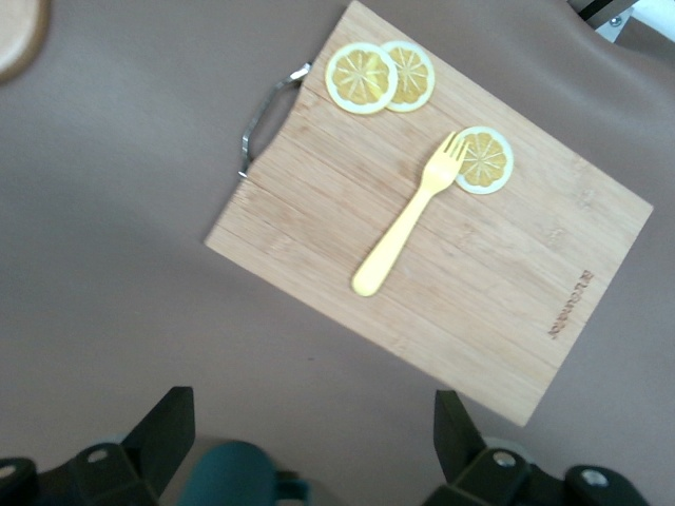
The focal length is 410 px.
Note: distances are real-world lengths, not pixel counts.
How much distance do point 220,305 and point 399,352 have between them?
0.525 ft

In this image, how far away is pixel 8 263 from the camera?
332mm

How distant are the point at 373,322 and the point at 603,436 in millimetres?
261

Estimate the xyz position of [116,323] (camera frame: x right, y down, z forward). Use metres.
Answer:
(-0.190, 0.056, 0.344)

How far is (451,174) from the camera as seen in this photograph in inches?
13.37

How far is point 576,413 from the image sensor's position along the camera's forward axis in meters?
0.391

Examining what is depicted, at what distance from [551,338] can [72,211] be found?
1.414 feet

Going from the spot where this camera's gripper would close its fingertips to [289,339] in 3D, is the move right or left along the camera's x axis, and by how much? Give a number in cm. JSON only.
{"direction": "left", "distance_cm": 3.5}

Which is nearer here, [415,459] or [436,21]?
[436,21]

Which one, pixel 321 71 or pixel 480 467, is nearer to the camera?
pixel 480 467

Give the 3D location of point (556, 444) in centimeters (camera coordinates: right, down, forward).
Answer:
(20.8, 18.0, 39.1)

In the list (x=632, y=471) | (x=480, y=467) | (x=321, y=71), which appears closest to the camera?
(x=480, y=467)

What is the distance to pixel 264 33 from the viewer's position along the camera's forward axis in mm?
344

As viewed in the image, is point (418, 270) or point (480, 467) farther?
point (418, 270)

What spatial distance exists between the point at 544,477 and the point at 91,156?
1.229 ft

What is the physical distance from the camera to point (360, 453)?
0.373 metres

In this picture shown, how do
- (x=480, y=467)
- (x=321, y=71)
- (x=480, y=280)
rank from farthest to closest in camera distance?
(x=480, y=280) → (x=321, y=71) → (x=480, y=467)

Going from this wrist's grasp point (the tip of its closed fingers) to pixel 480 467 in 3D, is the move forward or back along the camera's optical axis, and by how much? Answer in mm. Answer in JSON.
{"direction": "back", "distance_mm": 62}

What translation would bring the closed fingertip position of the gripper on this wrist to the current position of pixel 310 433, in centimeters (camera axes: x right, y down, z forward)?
(-1.7, 9.7, 20.3)

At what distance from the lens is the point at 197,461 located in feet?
1.157

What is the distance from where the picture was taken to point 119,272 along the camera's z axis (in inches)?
13.47

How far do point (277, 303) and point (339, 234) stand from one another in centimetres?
8.1

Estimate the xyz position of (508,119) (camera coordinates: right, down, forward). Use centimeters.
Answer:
(14.7, -12.0, 35.5)

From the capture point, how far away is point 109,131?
336mm

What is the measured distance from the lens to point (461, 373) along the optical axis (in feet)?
1.193

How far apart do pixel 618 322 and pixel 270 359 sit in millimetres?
330

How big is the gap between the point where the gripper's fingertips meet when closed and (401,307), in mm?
200
